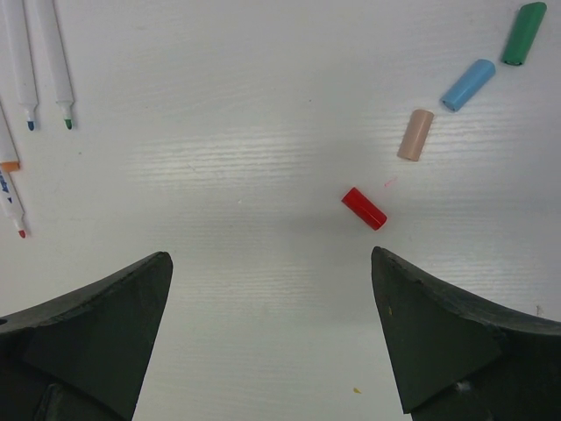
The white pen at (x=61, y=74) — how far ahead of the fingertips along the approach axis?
Along the gripper's pointing direction, the white pen at (x=61, y=74) lies ahead of the fingertips by 169 mm.

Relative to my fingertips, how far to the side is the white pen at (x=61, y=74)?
Relative to the jaws, the side-to-side position of the white pen at (x=61, y=74) is 163 mm to the left.

